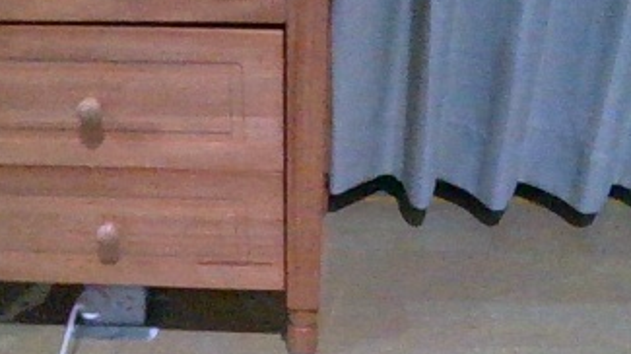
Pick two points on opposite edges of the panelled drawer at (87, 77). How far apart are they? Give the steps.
Physical span ~ 14.3 cm
Edges: (86, 164), (89, 26)
Span in pixels = sqrt((89 - 86)**2 + (164 - 26)**2) = 138 px
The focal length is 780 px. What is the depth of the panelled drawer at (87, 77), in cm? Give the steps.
Depth = focal length * physical span / span in pixels = 780 * 14.3 / 138 = 80.8 cm
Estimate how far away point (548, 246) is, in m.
1.193
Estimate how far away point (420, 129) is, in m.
1.071
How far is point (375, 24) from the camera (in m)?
1.003
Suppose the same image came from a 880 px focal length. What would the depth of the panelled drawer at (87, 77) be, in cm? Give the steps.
Depth = focal length * physical span / span in pixels = 880 * 14.3 / 138 = 91.2 cm
